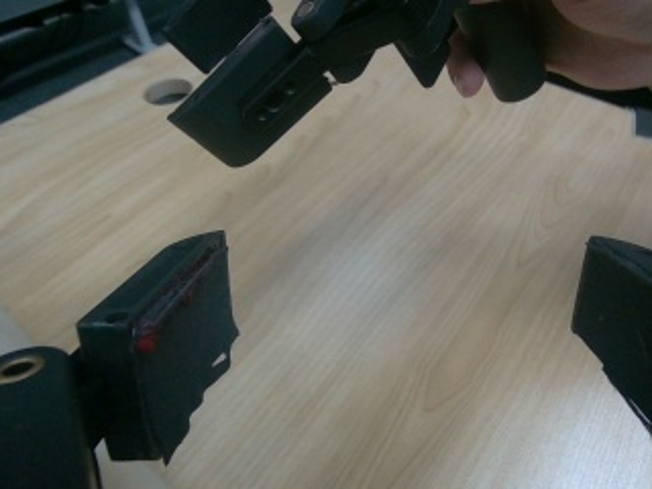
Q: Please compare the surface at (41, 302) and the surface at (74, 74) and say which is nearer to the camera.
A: The surface at (41, 302), it seems.
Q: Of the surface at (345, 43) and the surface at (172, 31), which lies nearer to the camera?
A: That would be the surface at (345, 43).
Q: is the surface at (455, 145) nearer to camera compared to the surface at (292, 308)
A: nope
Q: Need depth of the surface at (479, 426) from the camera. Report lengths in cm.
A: Roughly 24.2 cm.
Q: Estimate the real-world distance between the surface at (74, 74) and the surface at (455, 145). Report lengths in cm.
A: About 180.4 cm, straight-line.
